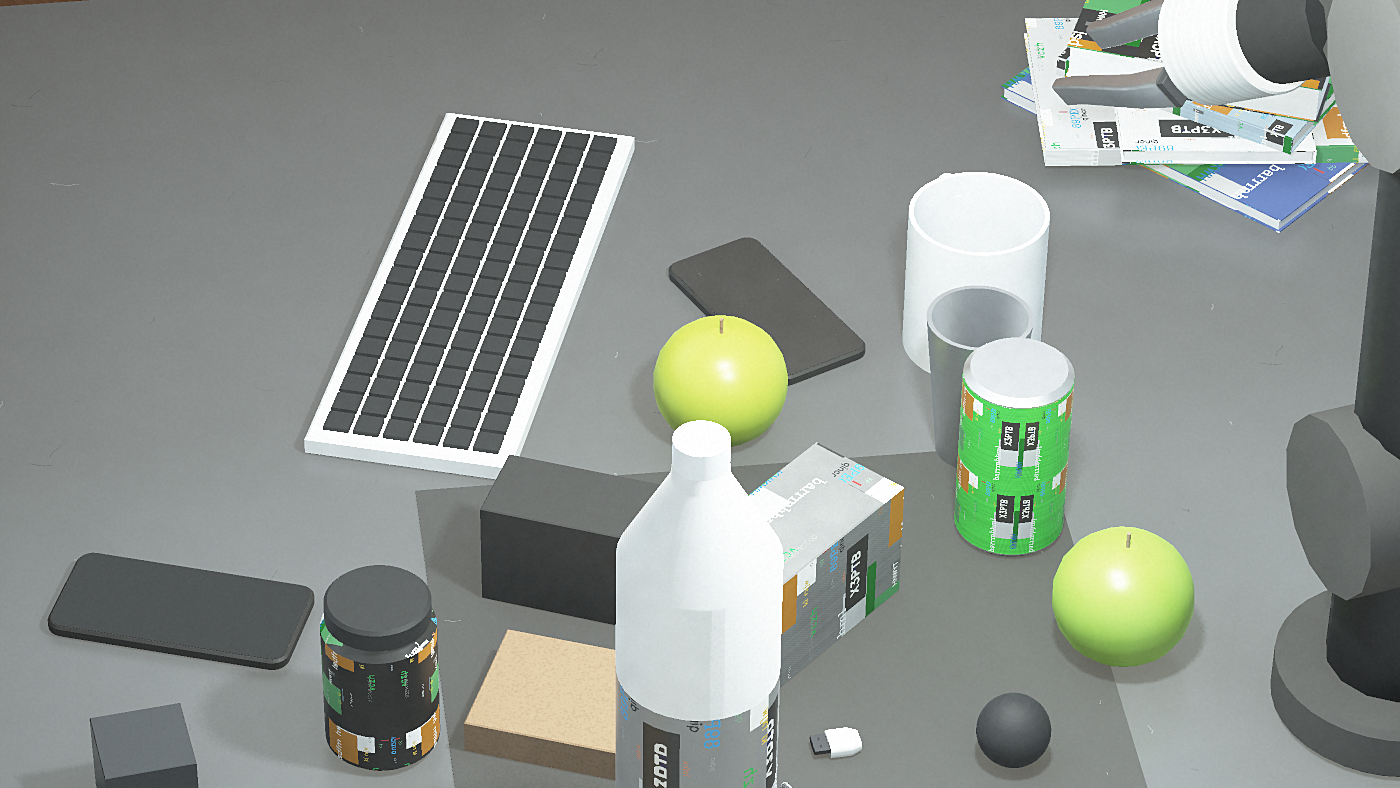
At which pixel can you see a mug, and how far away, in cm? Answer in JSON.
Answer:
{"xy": [972, 247], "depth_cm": 294.6}

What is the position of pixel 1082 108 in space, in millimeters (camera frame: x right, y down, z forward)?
(258, -192, 3103)

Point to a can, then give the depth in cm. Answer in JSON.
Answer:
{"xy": [1013, 446], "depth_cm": 271.5}

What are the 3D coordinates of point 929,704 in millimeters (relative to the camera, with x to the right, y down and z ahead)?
(133, 180, 2670)

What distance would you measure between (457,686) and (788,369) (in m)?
0.352

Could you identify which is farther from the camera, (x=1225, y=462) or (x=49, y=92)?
(x=49, y=92)

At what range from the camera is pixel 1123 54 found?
120.62 inches

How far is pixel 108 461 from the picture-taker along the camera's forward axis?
9.303 ft

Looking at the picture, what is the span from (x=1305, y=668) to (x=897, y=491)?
10.15 inches

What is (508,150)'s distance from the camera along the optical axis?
10.068 ft

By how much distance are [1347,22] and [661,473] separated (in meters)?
0.608

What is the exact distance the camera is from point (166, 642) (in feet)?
8.836

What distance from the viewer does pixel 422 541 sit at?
277.8cm

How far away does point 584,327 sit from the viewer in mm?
2947

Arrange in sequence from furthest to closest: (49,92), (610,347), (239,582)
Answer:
(49,92) → (610,347) → (239,582)

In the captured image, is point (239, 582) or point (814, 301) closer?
point (239, 582)

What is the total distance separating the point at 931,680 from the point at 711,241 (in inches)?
17.59

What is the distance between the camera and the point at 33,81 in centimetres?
315.5

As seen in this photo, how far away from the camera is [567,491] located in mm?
2708
